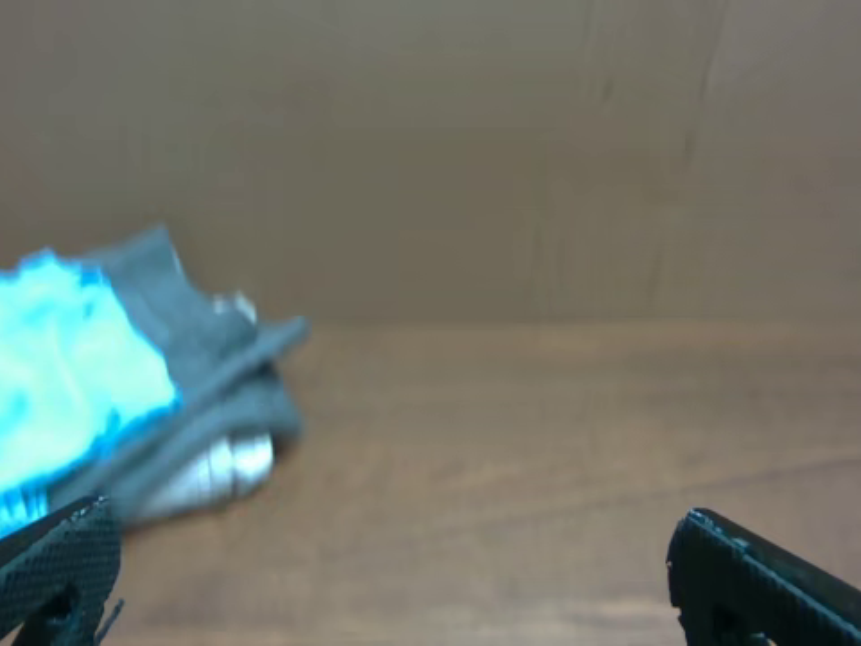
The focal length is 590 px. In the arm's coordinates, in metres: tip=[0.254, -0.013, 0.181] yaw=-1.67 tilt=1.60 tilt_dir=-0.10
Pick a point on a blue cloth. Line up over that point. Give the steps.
Blue cloth: pixel (6, 377)
Going straight down, the gripper lands: below the image
Gap right in the image ~ -0.227 m
Gap up in the image ~ 0.225 m
Image right, in the arm's axes = (cos(yaw), sin(yaw)) = (cos(-1.67), sin(-1.67)) = (-0.099, -0.995)
Image up, in the arm's axes = (-sin(yaw), cos(yaw)) = (0.995, -0.099)
Move = gap right * image right + gap up * image up = -0.227 * (-0.099, -0.995) + 0.225 * (0.995, -0.099) = (0.246, 0.204) m
Goal = tip + move = (0.254, -0.013) + (0.246, 0.204) = (0.500, 0.191) m
Distance to move = sqrt(0.246**2 + 0.204**2) = 0.320 m
Lined up before moving (within 0.02 m)? 0.320 >= 0.02, so no
